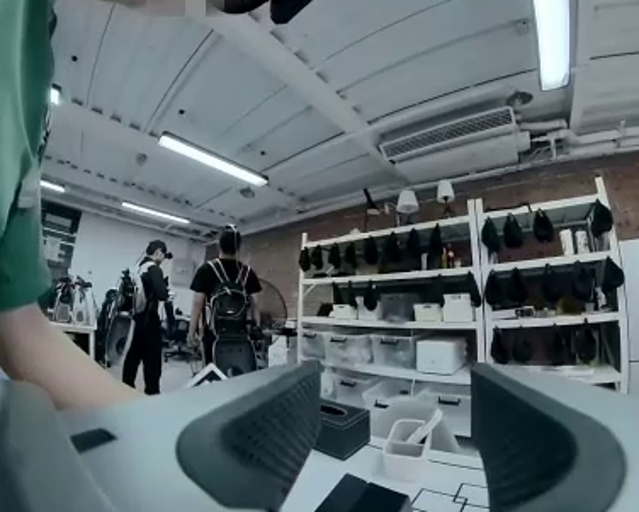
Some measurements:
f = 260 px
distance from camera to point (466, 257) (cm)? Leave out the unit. 242
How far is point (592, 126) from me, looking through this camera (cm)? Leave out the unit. 157
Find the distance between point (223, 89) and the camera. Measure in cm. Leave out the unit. 223
